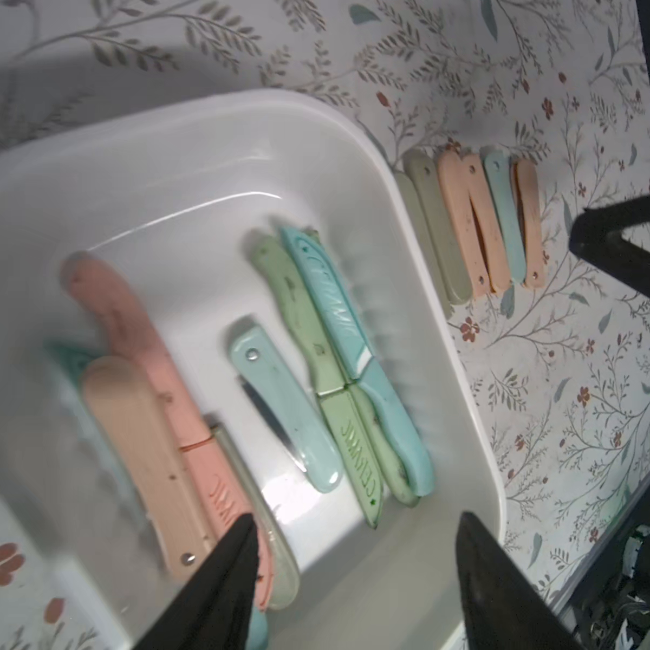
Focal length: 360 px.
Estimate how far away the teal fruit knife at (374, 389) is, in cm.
20.4
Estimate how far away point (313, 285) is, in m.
0.197
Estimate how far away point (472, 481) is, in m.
0.202
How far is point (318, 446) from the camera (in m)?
0.204
